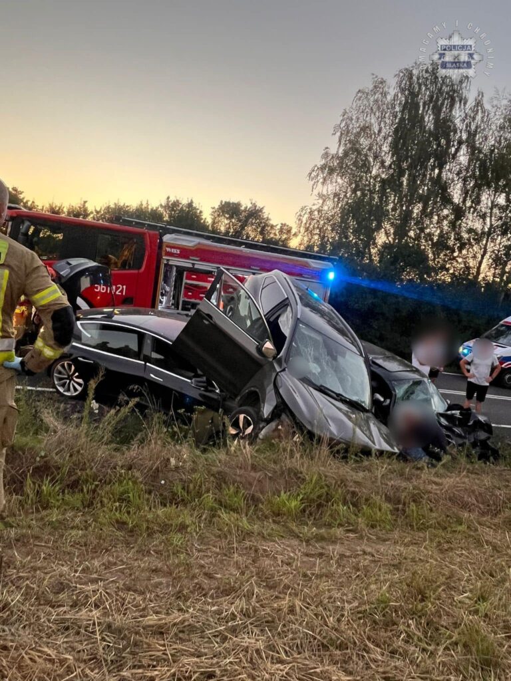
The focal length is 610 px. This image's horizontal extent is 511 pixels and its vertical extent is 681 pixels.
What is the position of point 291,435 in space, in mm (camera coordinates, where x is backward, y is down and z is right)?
(-5355, 836, 317)

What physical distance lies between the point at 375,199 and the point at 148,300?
39.3 feet

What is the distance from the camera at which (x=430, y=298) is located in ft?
70.4

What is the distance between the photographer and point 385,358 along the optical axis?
844 centimetres

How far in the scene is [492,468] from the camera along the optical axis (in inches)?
217

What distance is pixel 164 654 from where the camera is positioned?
2.13 metres

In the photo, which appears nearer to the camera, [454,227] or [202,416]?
[202,416]

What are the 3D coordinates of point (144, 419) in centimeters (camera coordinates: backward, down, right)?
(-688, 89, -125)

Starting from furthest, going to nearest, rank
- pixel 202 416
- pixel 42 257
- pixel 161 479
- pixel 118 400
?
pixel 42 257 → pixel 118 400 → pixel 202 416 → pixel 161 479

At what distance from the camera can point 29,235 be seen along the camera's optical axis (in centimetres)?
1495

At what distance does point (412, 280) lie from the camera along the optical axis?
71.1ft

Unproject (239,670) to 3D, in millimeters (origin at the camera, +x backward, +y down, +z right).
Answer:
(-2082, 1124, -53)

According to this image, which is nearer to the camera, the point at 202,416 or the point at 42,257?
the point at 202,416

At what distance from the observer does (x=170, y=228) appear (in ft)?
53.0

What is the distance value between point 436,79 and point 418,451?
2196 centimetres

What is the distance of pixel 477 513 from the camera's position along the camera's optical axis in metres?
4.13

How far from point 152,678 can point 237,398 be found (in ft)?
13.8

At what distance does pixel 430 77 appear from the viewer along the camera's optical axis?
24.0 m

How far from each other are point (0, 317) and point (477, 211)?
80.2ft

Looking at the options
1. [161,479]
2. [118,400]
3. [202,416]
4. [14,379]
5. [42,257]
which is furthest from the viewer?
[42,257]

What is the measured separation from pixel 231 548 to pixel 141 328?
198 inches

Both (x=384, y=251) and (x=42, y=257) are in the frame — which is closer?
(x=42, y=257)

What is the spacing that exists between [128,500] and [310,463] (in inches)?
54.0
